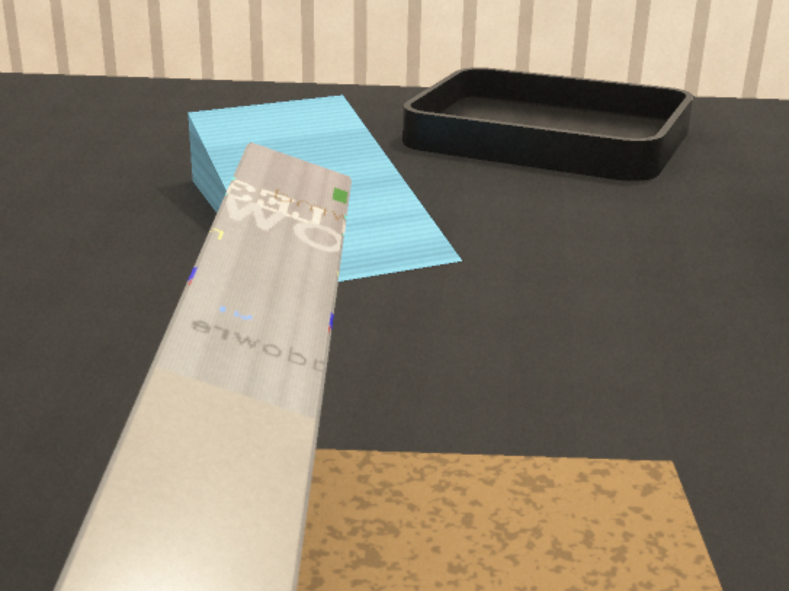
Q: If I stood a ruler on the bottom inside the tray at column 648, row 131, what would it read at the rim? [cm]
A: ~1.2 cm.
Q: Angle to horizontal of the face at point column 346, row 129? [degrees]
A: ~14 deg.
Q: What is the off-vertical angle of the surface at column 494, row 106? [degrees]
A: ~90 deg.
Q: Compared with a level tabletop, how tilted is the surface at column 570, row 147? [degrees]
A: ~90 deg.
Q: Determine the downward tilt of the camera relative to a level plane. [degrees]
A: ~26 deg.
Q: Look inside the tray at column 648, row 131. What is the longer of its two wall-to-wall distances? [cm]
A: ~9.4 cm.
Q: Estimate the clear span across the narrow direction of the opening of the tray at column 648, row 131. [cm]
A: ~7.2 cm.
